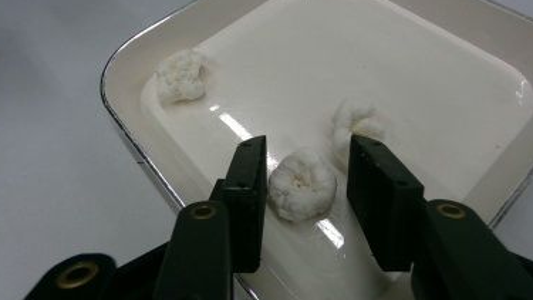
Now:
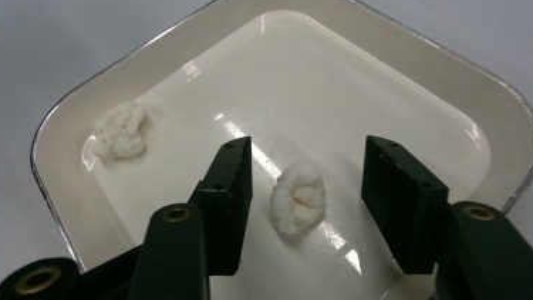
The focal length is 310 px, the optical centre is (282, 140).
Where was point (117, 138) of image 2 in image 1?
[181, 80]
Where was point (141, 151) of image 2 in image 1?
[202, 94]
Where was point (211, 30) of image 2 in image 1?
out of view
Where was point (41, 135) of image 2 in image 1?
[109, 72]
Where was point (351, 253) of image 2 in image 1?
hidden
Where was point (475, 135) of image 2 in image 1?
[519, 83]
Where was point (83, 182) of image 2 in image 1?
[146, 123]
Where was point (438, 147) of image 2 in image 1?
[486, 93]
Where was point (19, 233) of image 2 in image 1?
[85, 169]
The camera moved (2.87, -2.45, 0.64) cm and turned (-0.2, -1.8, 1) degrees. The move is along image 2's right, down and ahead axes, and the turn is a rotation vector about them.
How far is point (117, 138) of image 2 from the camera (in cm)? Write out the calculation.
Match in image 1: (181, 80)
Lens distortion: small
Without the rotation = (181, 80) rotated by (0.2, 1.8, -1) degrees = (191, 81)
Disparity in x = 191 - 117 = 74 px
Pixels from centre = 191 - 282 = -91 px
Depth = (focal length * move right - pixels from centre * move ahead) / disparity = (310 * 2.87 - (-91) * 0.64) / 74 = (889.7 - (-58.24)) / 74 = 947.94 / 74 = 12.8 cm
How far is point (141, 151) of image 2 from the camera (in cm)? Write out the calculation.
Match in image 1: (202, 94)
Lens distortion: small
Without the rotation = (202, 94) rotated by (0.2, 1.8, -1) degrees = (211, 95)
Disparity in x = 211 - 141 = 70 px
Pixels from centre = 211 - 282 = -71 px
Depth = (focal length * move right - pixels from centre * move ahead) / disparity = (310 * 2.87 - (-71) * 0.64) / 70 = (889.7 - (-45.44)) / 70 = 935.14 / 70 = 13.4 cm
